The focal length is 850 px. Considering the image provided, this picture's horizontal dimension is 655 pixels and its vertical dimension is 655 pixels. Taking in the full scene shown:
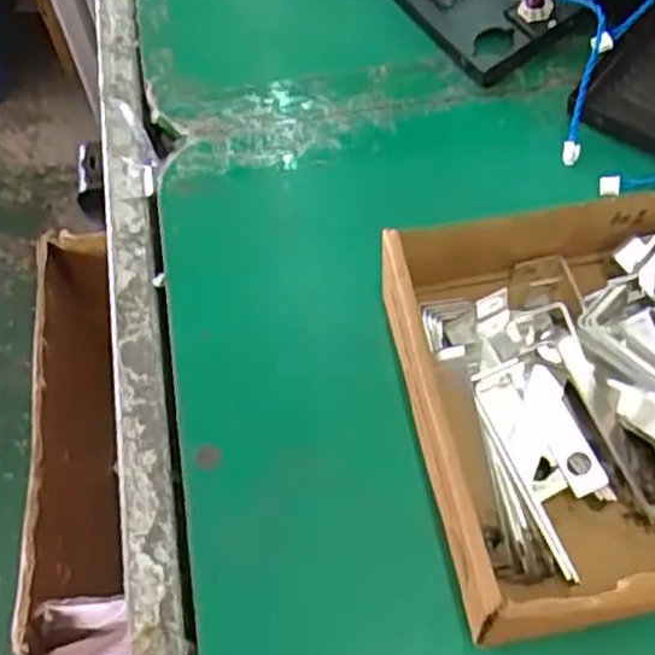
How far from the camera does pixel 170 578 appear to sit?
0.361m

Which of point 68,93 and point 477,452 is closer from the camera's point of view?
point 477,452

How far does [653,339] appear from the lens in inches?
14.88

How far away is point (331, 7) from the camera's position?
55.0 centimetres

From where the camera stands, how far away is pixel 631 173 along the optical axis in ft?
1.443

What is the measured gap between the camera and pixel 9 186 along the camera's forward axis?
1395 mm

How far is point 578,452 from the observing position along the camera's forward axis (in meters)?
0.353

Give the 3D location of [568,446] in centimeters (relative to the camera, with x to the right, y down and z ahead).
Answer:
(10.4, 5.2, 35.7)

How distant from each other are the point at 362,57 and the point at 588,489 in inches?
11.60

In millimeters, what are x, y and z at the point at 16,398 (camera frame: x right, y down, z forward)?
(-443, 103, 1249)

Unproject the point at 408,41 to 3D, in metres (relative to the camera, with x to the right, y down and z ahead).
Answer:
(0.049, -0.172, 0.509)

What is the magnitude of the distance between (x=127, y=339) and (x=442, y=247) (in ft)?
0.523

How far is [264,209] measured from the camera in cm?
46.8

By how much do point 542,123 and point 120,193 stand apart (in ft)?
0.784

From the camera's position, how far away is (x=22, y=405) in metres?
1.248

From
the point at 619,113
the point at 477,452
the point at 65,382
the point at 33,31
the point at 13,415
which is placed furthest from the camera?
the point at 33,31

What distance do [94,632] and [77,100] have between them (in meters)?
1.128

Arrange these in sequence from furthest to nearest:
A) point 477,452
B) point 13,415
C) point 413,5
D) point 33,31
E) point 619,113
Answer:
1. point 33,31
2. point 13,415
3. point 413,5
4. point 619,113
5. point 477,452

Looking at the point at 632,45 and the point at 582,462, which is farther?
the point at 632,45

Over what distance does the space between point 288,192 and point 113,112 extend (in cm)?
11.9

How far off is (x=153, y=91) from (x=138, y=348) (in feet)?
0.568

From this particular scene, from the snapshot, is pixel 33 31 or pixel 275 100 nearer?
pixel 275 100

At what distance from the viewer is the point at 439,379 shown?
1.128 feet
